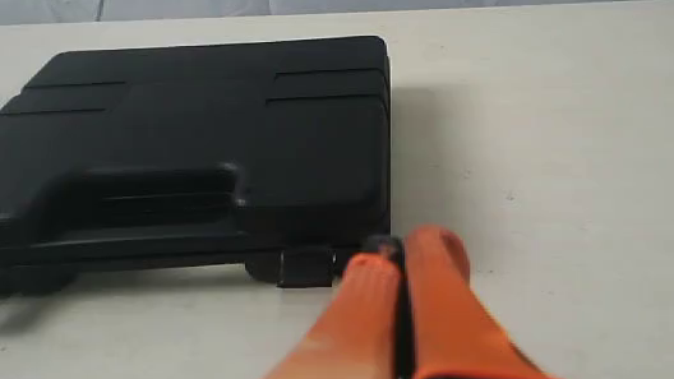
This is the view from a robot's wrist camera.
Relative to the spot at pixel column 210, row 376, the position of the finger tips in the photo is higher.
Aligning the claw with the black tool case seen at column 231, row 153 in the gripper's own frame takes 4.0in to the left and 3.3in down.
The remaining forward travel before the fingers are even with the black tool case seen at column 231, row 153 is 9.7in.
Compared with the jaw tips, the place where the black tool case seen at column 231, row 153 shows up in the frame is higher.
